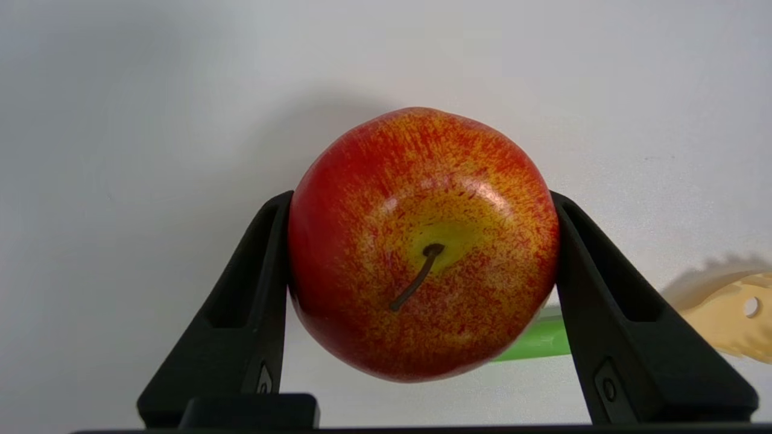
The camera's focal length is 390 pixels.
Input: I need the width of the apple at pixel x=424, y=232.
Output: 0.067 m
Input: How far does the apple at pixel x=424, y=232 lie from the point of view of this shot?
Output: 0.087 m
